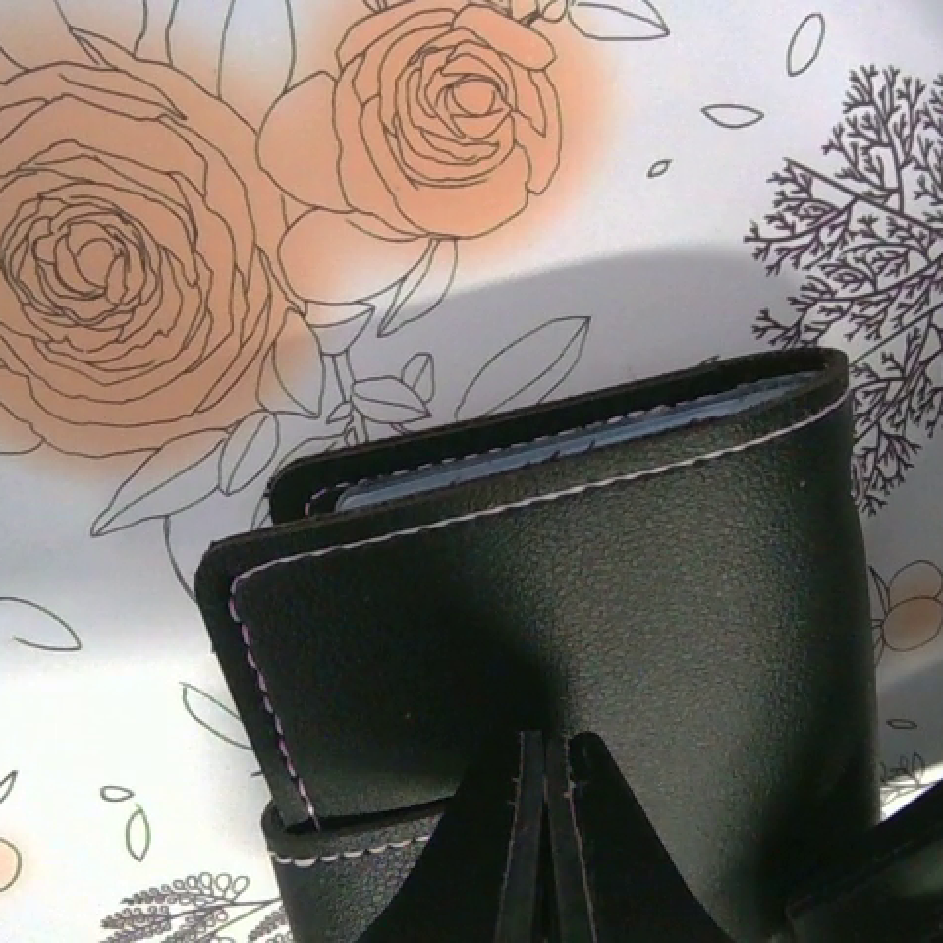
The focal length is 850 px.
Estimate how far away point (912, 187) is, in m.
0.111
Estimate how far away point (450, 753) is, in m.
0.098
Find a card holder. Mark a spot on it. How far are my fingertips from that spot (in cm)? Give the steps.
Where the fingertips would meet: at (548, 776), depth ~ 9.5 cm
Card holder: at (566, 568), depth ~ 9.4 cm
Ahead = object depth - fingertip depth = 9.4 - 9.5 = -0.1 cm
Right of the fingertips ~ 0.2 cm
Down from the fingertips ~ -2.3 cm
Straight-line distance = sqrt(ahead**2 + right**2 + down**2) = sqrt((-0.1)**2 + 0.2**2 + (-2.3)**2) = 2.3 cm
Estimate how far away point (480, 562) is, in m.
0.092
